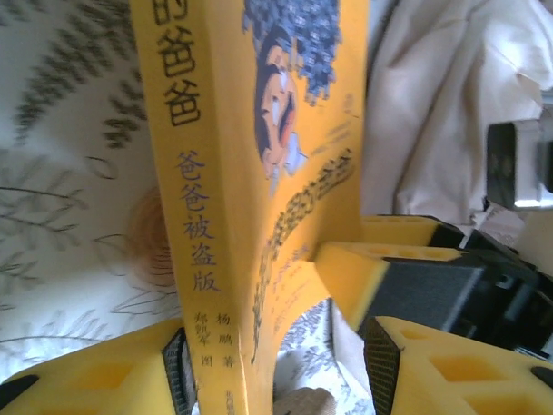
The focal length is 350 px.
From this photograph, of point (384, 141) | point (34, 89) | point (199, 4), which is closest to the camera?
point (199, 4)

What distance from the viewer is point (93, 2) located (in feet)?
0.282

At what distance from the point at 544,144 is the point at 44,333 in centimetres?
19.3

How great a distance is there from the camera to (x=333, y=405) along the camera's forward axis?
0.208m

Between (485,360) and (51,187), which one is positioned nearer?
(485,360)

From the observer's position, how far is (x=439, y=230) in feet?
0.652

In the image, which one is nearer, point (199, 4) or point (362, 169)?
point (199, 4)

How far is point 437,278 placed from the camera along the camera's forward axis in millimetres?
143

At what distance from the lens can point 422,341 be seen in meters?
0.075

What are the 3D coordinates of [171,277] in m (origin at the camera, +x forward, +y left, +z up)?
(0.126, 0.038, -0.025)

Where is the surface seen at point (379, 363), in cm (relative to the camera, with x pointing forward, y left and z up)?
(8.5, -2.5, -3.7)

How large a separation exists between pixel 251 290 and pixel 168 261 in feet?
0.161

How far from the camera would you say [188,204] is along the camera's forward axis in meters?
0.065

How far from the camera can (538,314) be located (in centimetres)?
14.1

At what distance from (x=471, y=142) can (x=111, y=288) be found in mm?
271

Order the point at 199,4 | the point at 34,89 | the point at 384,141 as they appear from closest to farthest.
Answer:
the point at 199,4 < the point at 34,89 < the point at 384,141

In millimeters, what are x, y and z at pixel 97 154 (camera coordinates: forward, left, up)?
(96, 49, 14)

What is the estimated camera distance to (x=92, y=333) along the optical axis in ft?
0.348

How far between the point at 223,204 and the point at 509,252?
156 mm

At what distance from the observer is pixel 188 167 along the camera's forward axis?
0.205 ft

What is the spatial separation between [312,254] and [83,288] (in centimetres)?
10.2

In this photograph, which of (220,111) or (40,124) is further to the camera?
(40,124)
